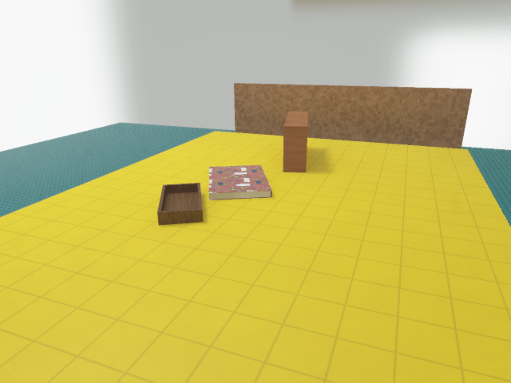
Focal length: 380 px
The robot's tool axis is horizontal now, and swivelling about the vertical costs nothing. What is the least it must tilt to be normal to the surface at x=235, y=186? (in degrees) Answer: 90°
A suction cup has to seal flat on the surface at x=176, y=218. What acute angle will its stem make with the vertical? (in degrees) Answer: 90°
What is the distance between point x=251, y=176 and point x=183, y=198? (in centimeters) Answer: 17.7 centimetres
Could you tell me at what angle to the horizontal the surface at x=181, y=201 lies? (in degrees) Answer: 0°
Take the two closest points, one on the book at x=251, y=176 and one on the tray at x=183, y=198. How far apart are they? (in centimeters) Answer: 1.6 centimetres
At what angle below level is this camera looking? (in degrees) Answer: 20°
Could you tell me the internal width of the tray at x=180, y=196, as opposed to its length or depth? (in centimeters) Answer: 6.6 centimetres
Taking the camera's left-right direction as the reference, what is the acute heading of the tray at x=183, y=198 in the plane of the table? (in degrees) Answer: 81°
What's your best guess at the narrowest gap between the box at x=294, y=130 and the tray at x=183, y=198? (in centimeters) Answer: 23.9 centimetres
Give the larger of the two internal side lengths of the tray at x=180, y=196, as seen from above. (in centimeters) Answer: 13.9 centimetres
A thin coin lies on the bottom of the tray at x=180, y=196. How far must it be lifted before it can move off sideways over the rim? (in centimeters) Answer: 1.9 centimetres
